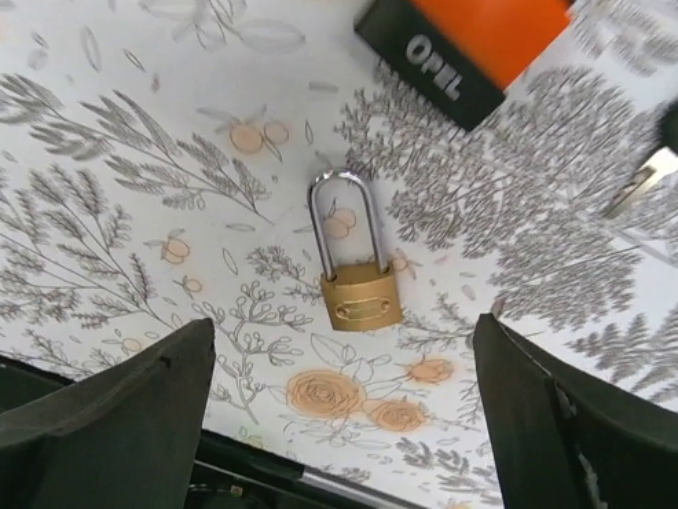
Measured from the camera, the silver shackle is 19.3 centimetres away.
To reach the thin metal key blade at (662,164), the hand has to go right.
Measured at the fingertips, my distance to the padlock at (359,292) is 6.4 centimetres.
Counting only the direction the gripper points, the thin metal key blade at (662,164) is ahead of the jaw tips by 6.0 centimetres.
